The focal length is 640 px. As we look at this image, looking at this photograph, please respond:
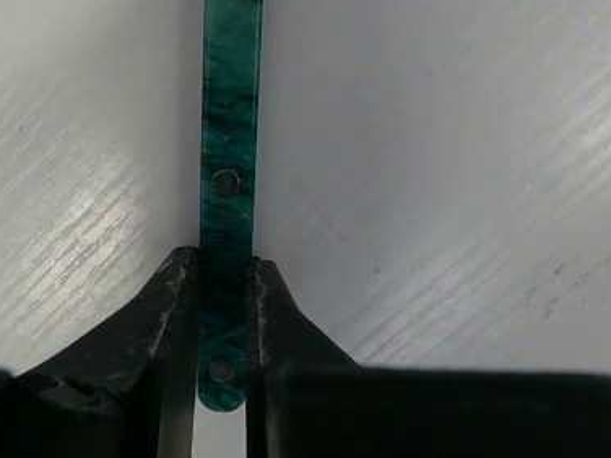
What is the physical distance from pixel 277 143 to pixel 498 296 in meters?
0.067

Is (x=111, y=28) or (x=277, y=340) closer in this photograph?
(x=277, y=340)

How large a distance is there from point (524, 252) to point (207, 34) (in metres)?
0.091

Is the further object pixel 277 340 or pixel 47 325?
pixel 47 325

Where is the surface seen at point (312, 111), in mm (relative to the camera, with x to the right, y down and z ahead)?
(1, -26, 143)

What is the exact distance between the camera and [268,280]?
0.123 m

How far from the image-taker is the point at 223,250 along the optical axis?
14.1 cm

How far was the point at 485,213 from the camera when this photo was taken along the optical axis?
6.11 inches

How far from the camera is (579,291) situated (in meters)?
0.165

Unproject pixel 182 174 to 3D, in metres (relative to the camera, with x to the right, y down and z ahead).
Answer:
(-0.028, -0.012, 0.144)

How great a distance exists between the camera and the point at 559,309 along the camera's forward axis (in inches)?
6.52

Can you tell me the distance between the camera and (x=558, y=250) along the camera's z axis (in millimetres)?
160

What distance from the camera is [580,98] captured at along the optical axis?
0.488 feet

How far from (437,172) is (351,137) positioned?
0.022 metres

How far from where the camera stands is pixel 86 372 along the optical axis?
0.254 feet

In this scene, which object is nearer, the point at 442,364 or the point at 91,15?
the point at 91,15

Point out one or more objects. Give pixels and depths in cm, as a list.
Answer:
- knife (226,130): 13.4 cm

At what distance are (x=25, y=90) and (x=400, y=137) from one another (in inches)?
3.32
